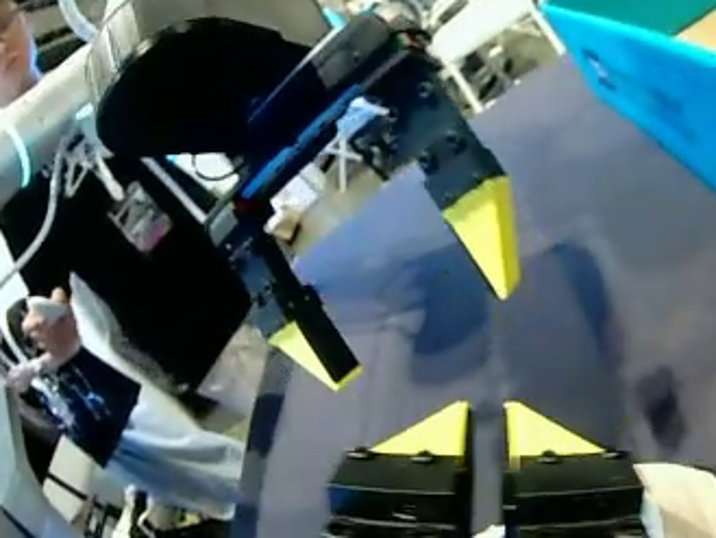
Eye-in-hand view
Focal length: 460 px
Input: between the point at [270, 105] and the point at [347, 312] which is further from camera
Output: the point at [347, 312]
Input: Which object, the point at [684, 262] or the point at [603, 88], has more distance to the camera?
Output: the point at [603, 88]
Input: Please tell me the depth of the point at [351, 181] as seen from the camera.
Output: 4138 millimetres
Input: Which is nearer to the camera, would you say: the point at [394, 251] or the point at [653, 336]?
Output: the point at [653, 336]
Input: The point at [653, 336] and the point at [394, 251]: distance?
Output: 422 millimetres
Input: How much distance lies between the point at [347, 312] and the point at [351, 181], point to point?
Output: 3602 millimetres
